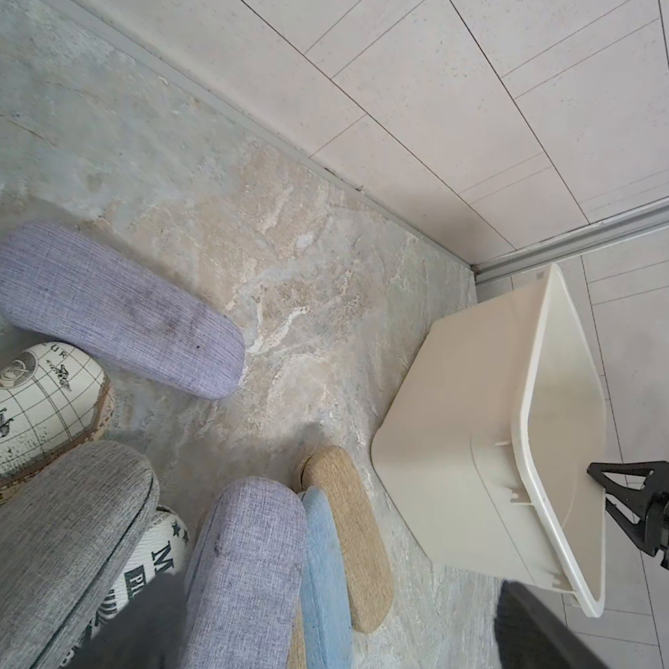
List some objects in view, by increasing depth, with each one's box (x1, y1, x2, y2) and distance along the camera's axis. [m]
1. white printed fabric cushion: [60, 506, 190, 668]; 0.224 m
2. brown fabric cushion: [301, 446, 394, 633]; 0.387 m

